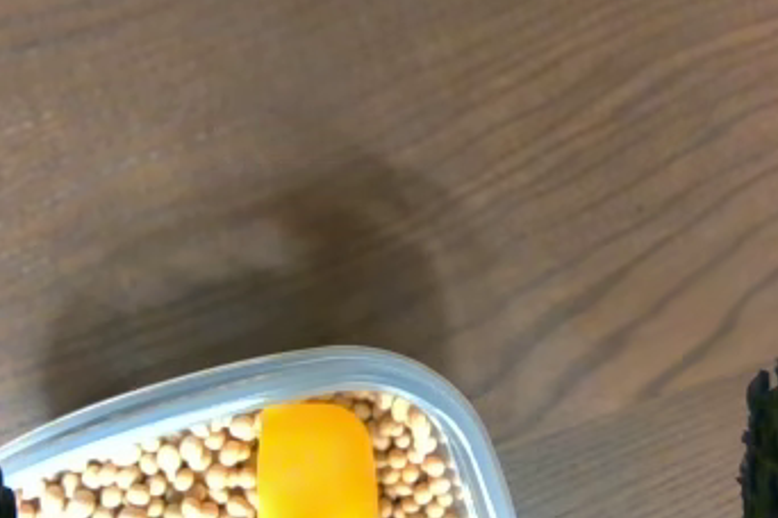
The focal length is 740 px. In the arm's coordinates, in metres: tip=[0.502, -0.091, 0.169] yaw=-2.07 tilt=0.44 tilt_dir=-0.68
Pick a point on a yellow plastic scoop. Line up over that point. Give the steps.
Yellow plastic scoop: pixel (315, 514)
Spot straight below the gripper: (308, 311)
Error right in the picture ≈ 0.000 m
Error up in the picture ≈ -0.041 m
Picture right, in the arm's axes = (cos(yaw), sin(yaw)) = (cos(-2.07), sin(-2.07)) = (-0.479, -0.878)
Picture up, in the arm's axes = (-sin(yaw), cos(yaw)) = (0.878, -0.479)
Move = error right * picture right + error up * picture up = 0.000 * (-0.479, -0.878) + (-0.041) * (0.878, -0.479) = (-0.036, 0.020) m
Target = tip + move = (0.502, -0.091) + (-0.036, 0.020) = (0.466, -0.071) m
Distance to move = sqrt((-0.036)^2 + 0.020^2) = 0.041 m
Lined up before the move (within 0.02 m)? 0.041 >= 0.02, so no
